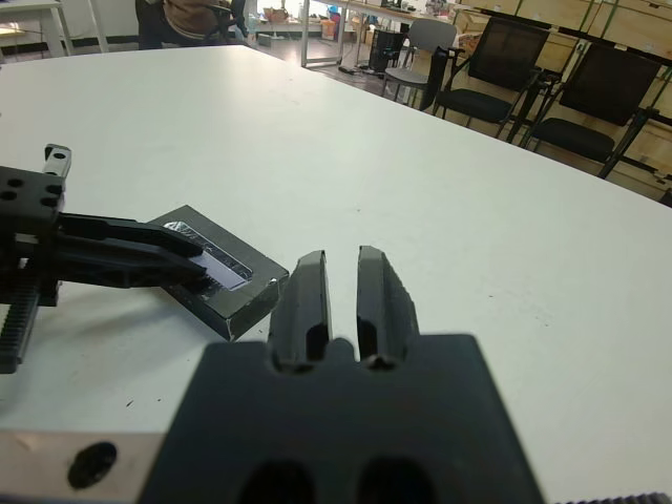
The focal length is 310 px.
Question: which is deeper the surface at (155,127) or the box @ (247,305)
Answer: The surface at (155,127).

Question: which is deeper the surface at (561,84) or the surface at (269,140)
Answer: The surface at (561,84).

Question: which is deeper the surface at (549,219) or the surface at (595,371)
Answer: The surface at (549,219).

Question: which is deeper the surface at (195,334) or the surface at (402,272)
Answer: The surface at (402,272).

